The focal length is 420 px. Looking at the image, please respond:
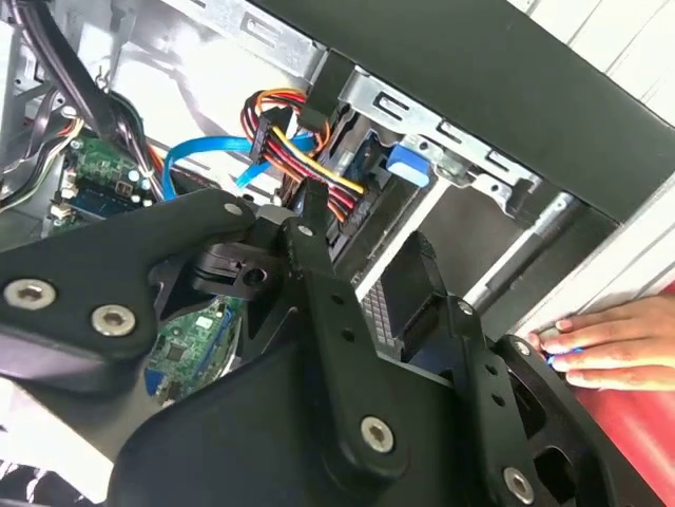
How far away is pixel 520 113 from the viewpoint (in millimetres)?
138

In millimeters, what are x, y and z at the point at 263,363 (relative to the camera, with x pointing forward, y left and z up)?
(77, 13, -21)

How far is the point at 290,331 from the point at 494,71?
10.3cm

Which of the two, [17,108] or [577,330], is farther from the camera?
[577,330]

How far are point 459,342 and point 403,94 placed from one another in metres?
0.08

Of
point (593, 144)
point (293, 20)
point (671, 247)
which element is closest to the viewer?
point (293, 20)

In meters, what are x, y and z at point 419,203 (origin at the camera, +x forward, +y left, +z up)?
(0.178, -0.035, 0.020)

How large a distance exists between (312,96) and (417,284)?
0.235 ft

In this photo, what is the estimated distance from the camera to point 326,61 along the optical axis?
0.13 meters

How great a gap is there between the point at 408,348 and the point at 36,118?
227 mm

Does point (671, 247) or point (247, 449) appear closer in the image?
point (247, 449)

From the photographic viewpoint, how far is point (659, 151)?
0.486 ft

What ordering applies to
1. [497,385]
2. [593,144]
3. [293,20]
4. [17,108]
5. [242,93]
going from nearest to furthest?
[497,385] < [293,20] < [593,144] < [17,108] < [242,93]

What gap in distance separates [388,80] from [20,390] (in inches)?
4.73

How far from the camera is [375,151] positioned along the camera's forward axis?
16.8 centimetres

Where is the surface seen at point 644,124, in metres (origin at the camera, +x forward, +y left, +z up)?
(0.142, -0.106, 0.043)

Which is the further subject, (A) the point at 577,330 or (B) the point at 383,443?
(A) the point at 577,330

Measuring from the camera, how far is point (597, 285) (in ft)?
1.37

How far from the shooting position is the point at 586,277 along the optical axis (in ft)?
1.34

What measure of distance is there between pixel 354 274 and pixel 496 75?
104 millimetres

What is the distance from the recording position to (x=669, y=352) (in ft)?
1.23

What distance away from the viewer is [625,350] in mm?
386

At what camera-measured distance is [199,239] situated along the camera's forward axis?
95mm
